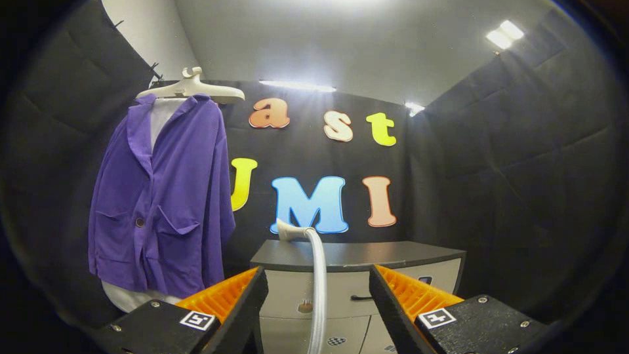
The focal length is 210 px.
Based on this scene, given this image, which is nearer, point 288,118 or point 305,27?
point 288,118

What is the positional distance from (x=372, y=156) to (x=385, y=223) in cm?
42.3

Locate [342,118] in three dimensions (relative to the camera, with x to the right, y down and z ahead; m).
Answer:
(0.169, -0.406, 1.245)

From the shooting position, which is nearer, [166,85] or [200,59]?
[166,85]

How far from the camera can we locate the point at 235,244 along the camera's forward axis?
0.868m

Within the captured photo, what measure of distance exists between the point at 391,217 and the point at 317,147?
57.6 cm

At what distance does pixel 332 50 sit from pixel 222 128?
254.0 cm

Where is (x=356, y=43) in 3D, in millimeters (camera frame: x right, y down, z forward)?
(511, -1894, 2138)

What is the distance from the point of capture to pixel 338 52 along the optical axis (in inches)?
92.36

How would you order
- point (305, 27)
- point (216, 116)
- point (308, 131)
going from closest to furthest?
point (216, 116) → point (308, 131) → point (305, 27)

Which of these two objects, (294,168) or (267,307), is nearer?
(267,307)

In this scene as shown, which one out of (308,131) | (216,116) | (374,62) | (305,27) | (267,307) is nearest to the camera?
(267,307)

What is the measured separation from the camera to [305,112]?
1.234 metres

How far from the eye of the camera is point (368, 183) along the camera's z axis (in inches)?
42.68

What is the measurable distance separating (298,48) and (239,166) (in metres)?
2.275

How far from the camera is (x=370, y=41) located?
2060 millimetres

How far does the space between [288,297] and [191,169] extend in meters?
0.374

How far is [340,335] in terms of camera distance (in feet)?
1.153

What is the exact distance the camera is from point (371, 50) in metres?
2.216

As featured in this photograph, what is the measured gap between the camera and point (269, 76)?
2961mm

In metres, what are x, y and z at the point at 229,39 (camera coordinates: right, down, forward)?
(-1.144, -2.099, 2.132)

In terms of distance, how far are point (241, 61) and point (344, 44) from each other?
59.96 inches

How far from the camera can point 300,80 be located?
3027mm
